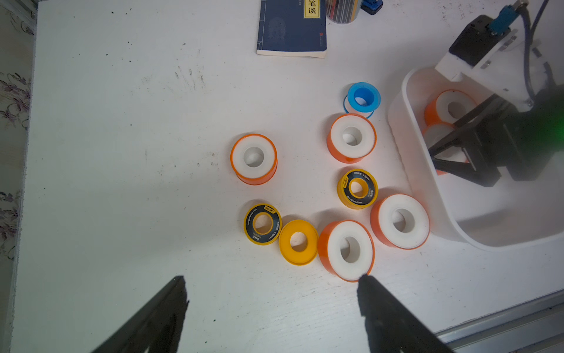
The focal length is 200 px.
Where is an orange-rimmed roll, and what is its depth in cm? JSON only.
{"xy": [253, 151], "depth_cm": 30.6}
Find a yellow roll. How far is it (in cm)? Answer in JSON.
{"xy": [357, 201], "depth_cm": 28.6}
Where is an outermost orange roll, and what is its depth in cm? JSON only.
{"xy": [353, 251], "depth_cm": 27.0}
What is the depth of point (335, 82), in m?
0.357
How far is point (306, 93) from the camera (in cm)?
35.1
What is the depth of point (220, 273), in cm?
27.6
